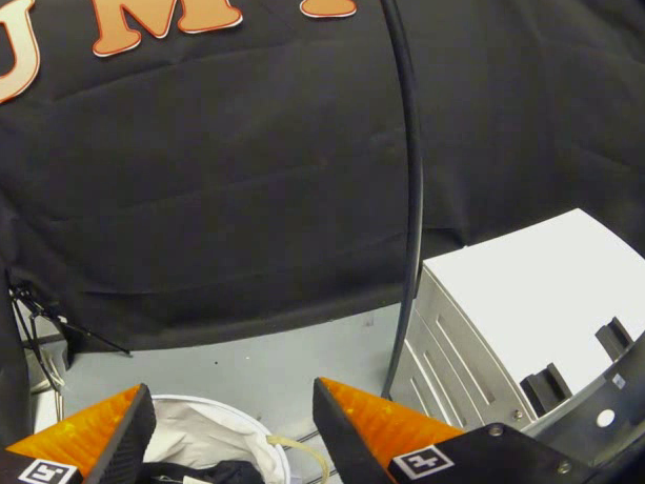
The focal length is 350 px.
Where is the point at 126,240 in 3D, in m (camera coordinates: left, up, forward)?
(0.589, 0.002, 0.898)

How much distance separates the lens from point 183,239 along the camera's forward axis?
3.149ft

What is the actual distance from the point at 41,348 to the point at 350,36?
1629 millimetres

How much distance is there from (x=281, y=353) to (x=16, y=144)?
118.7cm

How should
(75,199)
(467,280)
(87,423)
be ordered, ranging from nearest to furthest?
(87,423), (467,280), (75,199)

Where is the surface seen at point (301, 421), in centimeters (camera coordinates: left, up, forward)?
(2.4, -65.2, 95.1)

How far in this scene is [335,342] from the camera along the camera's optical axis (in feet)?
3.993

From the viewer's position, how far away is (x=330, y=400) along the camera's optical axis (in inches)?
5.14

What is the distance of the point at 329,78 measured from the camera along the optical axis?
0.803 metres

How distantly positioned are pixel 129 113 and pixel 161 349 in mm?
1000

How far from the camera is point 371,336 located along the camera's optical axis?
4.043 feet

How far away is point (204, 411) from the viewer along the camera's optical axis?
1.787ft

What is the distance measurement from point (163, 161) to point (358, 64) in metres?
0.615

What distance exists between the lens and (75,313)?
98.2cm

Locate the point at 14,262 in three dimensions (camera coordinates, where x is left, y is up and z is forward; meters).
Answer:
(1.027, -0.095, 0.787)

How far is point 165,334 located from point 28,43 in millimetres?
1225

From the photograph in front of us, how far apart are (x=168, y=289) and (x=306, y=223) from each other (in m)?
0.535

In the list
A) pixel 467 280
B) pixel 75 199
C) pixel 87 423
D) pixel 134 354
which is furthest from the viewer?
pixel 134 354

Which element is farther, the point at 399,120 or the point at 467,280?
the point at 399,120

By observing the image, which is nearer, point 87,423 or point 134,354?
point 87,423

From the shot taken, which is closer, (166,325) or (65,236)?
(65,236)

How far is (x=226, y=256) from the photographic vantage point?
1046mm

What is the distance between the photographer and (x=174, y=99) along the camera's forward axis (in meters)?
0.710
